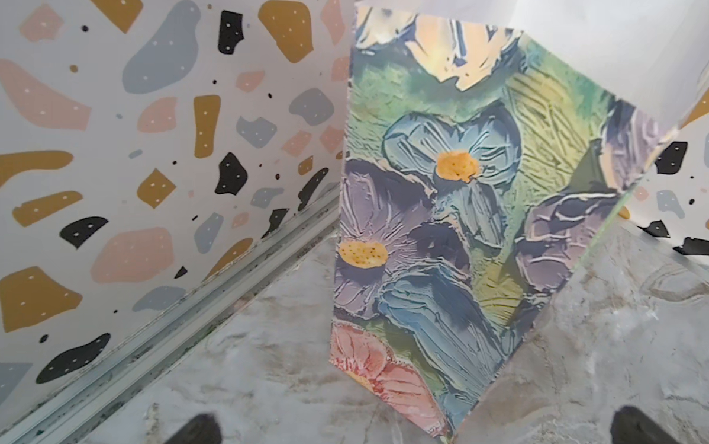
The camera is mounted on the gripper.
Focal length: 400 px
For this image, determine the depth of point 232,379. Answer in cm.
about 31.9 cm
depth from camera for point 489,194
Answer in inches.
about 6.1 in
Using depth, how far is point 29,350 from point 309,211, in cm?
about 25.8 cm
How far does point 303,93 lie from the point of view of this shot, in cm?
about 38.2 cm
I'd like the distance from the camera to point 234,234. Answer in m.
about 0.418 m
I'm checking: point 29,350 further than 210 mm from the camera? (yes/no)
yes
